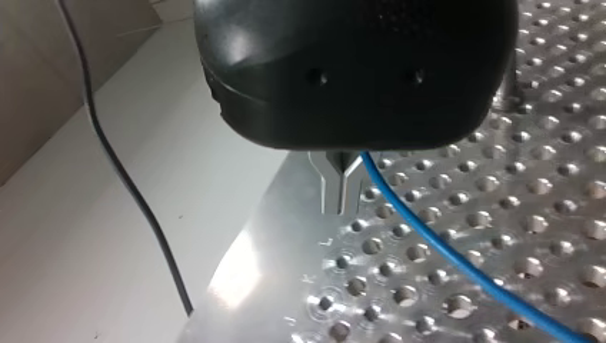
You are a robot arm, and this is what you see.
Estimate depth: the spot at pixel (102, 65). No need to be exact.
8 ft, roughly.
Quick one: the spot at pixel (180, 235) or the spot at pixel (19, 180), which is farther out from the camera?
The spot at pixel (19, 180) is the more distant one.
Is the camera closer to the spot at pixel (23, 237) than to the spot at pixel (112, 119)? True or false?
true
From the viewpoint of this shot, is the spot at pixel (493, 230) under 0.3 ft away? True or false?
false
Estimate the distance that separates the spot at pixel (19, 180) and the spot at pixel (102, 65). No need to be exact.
It's about 3 ft.
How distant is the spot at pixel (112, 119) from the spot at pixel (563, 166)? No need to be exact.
About 7 ft apart.
